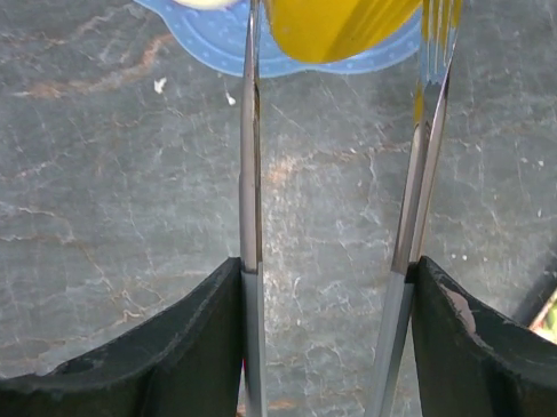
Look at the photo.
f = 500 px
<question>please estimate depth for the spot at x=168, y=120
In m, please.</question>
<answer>0.335 m</answer>
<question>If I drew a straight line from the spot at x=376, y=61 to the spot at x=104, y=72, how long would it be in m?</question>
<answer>0.177 m</answer>
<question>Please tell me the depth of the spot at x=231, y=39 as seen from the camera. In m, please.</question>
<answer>0.304 m</answer>
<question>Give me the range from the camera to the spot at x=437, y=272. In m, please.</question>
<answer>0.124 m</answer>
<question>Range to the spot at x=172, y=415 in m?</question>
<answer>0.081 m</answer>
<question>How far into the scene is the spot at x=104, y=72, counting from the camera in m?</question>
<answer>0.337 m</answer>
